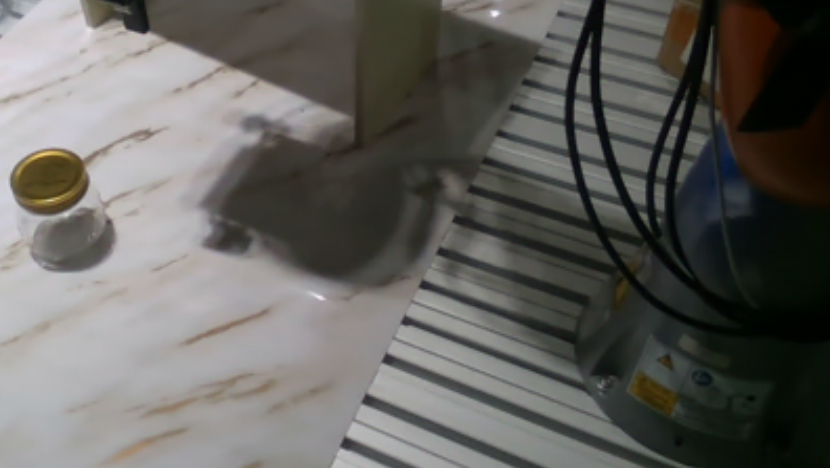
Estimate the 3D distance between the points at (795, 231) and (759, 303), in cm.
13.8
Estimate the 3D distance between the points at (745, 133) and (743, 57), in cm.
4.2
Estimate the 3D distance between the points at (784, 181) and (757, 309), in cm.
17.6
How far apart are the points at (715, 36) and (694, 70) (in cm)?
3.7
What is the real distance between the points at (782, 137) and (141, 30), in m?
0.501
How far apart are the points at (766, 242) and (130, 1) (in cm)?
50.7
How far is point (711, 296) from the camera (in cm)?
67.4
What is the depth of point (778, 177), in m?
0.517
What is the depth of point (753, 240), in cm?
66.3
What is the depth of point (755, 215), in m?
0.547
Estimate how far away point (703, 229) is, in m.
0.680
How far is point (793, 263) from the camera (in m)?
0.653
